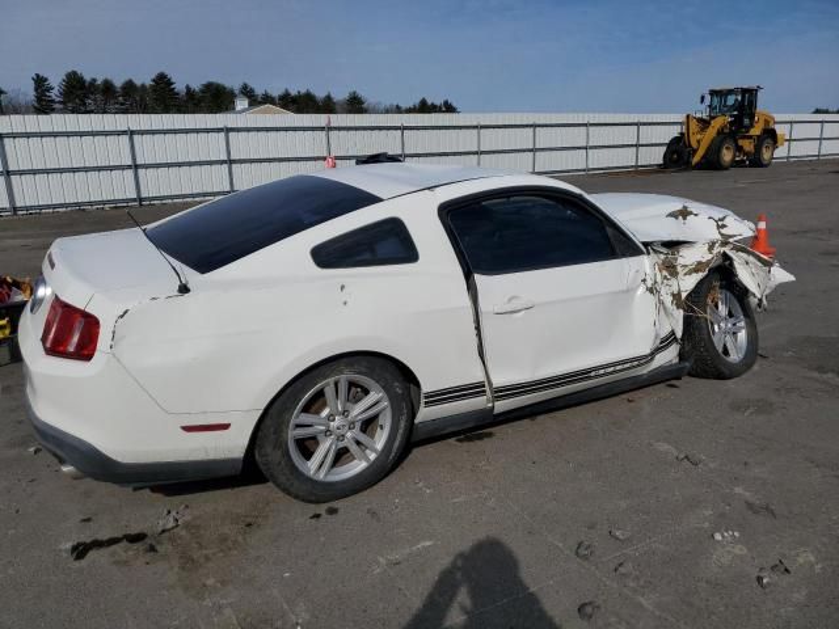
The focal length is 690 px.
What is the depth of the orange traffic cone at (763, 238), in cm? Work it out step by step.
Endpoints: (760, 214), (770, 257)
Physical size ≈ 38.9 cm
Size in the image = √((770 - 760)² + (257 - 214)²) = 44 px
Distance from the camera = focal length · physical size / size in the image = 690 · 38.9 / 44 = 610.0 cm
